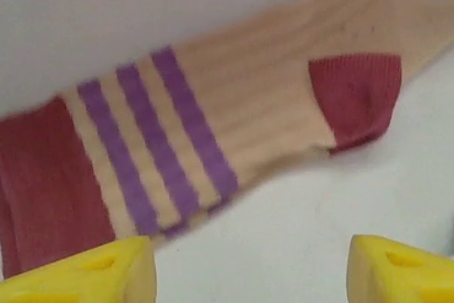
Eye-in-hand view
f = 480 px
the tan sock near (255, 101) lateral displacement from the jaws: Right 0.004 m.
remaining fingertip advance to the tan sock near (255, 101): 0.147 m.
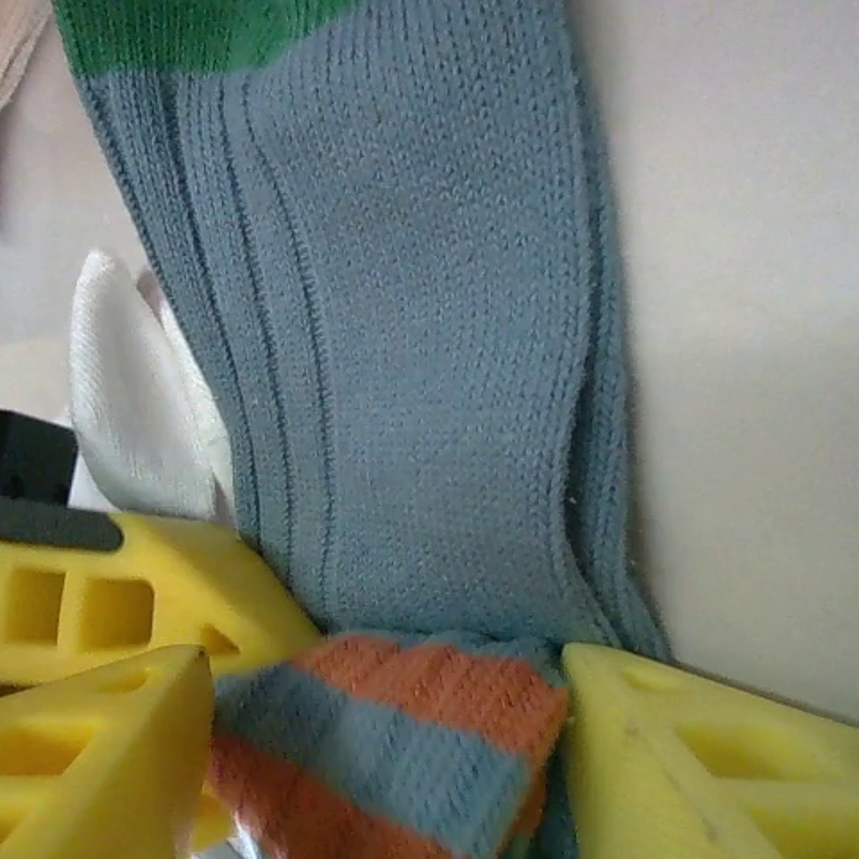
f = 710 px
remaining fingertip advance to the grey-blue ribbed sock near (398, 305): 0.028 m.
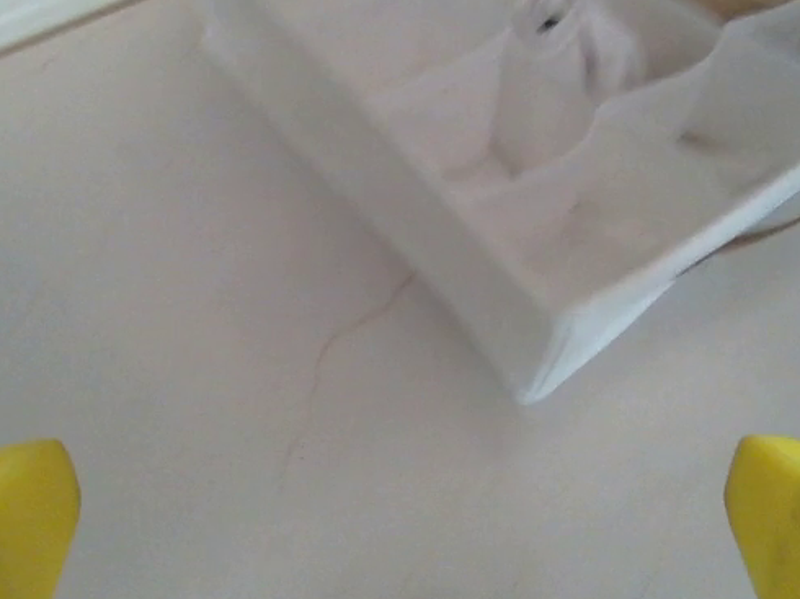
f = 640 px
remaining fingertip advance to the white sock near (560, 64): 0.227 m.
